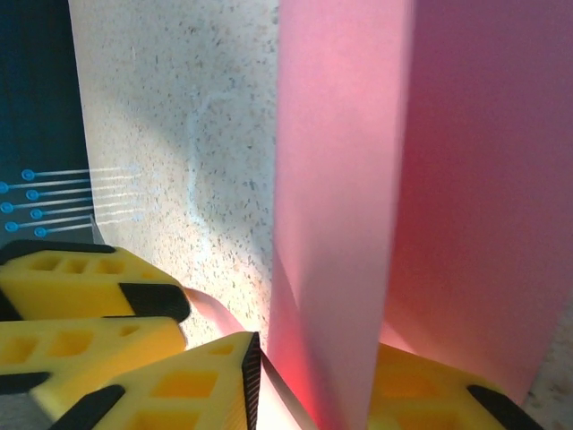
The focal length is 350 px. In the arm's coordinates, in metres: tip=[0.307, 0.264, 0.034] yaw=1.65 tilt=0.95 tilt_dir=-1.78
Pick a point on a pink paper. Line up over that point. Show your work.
Pink paper: at (343, 53)
Where the gripper would land: (365, 316)
Offset right in the image ≈ -0.010 m
Offset up in the image ≈ 0.078 m
Image right, in the arm's axes = (cos(yaw), sin(yaw)) = (cos(1.65), sin(1.65)) = (-0.079, 0.997)
Image up, in the arm's axes = (-sin(yaw), cos(yaw)) = (-0.997, -0.079)
Move = offset right · image right + offset up · image up = -0.010 · (-0.079, 0.997) + 0.078 · (-0.997, -0.079) = (-0.077, -0.016) m
New position = tip + move = (0.307, 0.264) + (-0.077, -0.016) = (0.230, 0.248) m
Distance to move = √((-0.077)² + (-0.016)²) = 0.079 m
Lined up before moving (within 0.02 m)? 0.079 ≥ 0.02, so no
